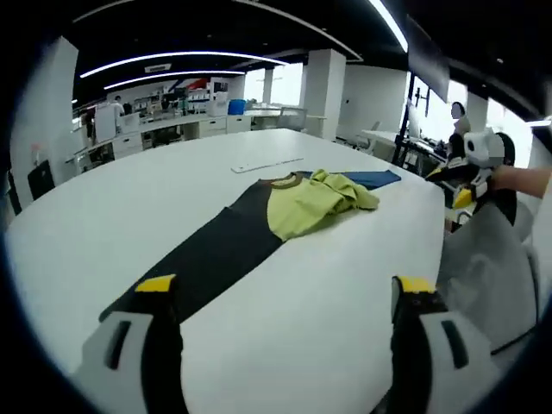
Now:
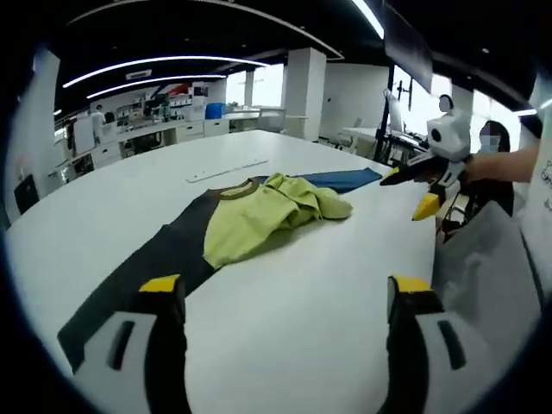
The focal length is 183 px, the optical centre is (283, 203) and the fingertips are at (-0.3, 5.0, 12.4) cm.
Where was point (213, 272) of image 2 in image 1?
[280, 244]
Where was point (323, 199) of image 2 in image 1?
[360, 192]
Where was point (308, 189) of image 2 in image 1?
[347, 183]
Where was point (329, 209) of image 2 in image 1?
[363, 200]
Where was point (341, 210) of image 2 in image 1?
[372, 202]
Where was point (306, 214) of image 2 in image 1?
[346, 203]
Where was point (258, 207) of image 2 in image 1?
[310, 195]
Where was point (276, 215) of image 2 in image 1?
[327, 201]
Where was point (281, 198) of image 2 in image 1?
[328, 189]
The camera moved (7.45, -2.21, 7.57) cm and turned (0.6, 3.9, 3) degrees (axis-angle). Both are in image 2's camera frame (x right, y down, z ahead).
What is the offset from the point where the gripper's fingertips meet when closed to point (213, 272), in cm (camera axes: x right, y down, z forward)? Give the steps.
Same point in image 1: (280, 244)
Lens distortion: too large to triangulate
Depth by eye: about 22.4 cm
Right of the camera: about -9.7 cm
Down from the camera: about 9.4 cm
Offset = (right, down, depth) - fingertips = (-9.7, 9.4, 22.4) - (-0.3, 5.0, 12.4) = (-9.4, 4.4, 10.0) cm
Would the fingertips close on that exact spot? no
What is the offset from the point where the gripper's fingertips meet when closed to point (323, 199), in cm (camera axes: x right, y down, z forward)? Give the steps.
Same point in image 1: (360, 192)
Lens distortion: too large to triangulate
Depth by eye: about 34.2 cm
Right of the camera = (x - centre x) * depth / focal length = (323 - 283) * 34.2 / 183 = 7.5 cm
Down from the camera = (y - centre y) * depth / focal length = (199 - 203) * 34.2 / 183 = -0.7 cm
Offset = (right, down, depth) - fingertips = (7.5, -0.7, 34.2) - (-0.3, 5.0, 12.4) = (7.8, -5.7, 21.8) cm
Would the fingertips close on that exact spot? no
